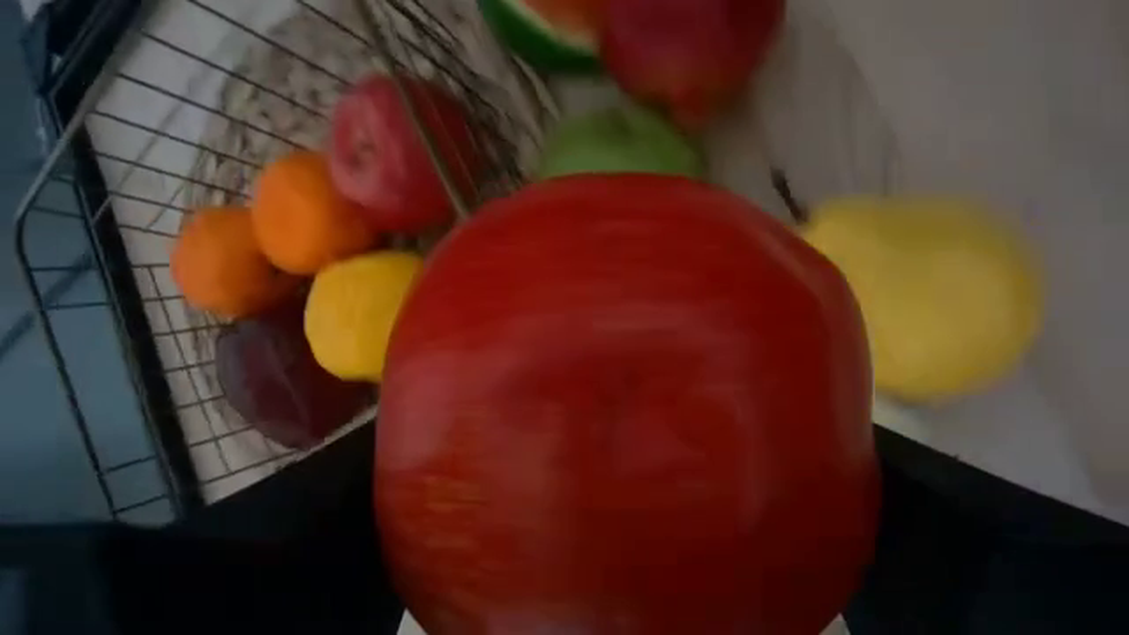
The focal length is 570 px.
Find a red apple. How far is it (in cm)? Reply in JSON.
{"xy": [628, 415], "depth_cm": 6.2}
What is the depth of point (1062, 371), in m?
0.232
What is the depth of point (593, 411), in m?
0.062
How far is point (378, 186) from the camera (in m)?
0.282
